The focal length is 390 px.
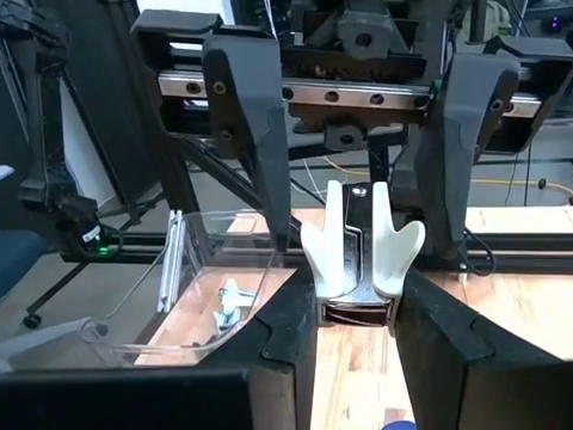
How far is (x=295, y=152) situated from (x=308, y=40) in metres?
0.808

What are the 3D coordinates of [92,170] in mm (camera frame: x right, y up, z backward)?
(-1313, 306, -2757)

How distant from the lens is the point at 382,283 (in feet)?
0.309

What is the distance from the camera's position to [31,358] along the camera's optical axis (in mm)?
1738

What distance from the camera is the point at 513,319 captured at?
447 mm

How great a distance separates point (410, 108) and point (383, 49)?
2.9 cm

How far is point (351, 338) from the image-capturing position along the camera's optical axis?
18.58 inches

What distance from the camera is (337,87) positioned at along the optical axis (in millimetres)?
170

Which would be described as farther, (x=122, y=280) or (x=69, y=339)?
(x=122, y=280)

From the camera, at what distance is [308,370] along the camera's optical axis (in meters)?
0.078

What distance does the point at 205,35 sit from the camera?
158 mm

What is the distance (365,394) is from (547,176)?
2549 mm

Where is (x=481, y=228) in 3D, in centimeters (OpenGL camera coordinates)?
(32.1, -2.2, -61.0)

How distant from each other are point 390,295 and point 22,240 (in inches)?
68.38

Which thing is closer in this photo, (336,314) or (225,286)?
(336,314)

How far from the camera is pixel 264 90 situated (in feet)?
0.483

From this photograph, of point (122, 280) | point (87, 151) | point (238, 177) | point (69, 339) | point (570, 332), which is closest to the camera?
point (570, 332)

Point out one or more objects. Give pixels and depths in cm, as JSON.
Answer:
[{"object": "staple remover", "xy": [358, 253], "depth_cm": 10.7}]
